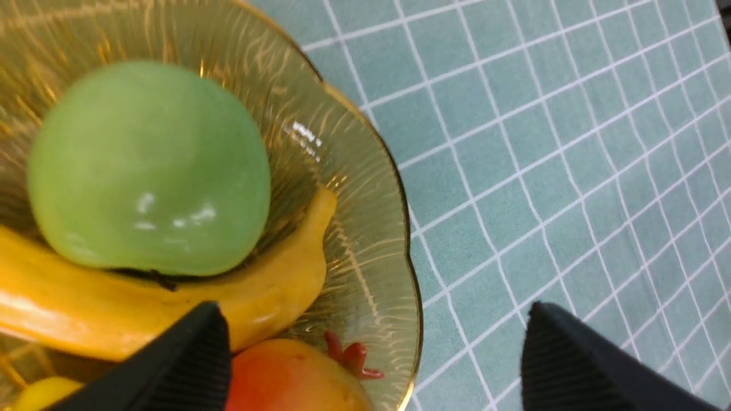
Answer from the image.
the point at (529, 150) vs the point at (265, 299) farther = the point at (529, 150)
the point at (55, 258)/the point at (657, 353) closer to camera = the point at (55, 258)
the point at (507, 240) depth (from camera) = 0.342 m
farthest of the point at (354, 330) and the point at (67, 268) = the point at (354, 330)
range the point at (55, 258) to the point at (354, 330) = 0.138 m
